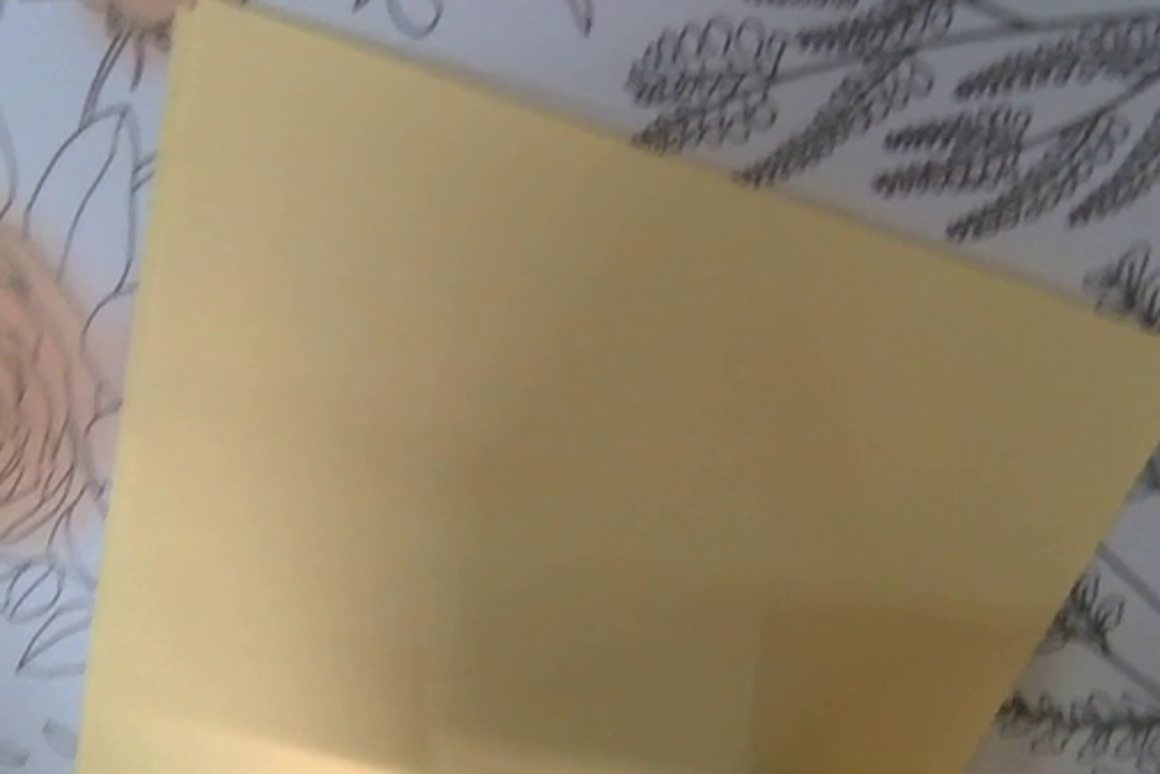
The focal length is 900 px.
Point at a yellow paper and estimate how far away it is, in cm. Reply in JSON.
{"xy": [582, 485], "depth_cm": 8.9}
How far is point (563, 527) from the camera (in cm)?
9.1
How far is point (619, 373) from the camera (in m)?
0.085
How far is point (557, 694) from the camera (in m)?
0.097
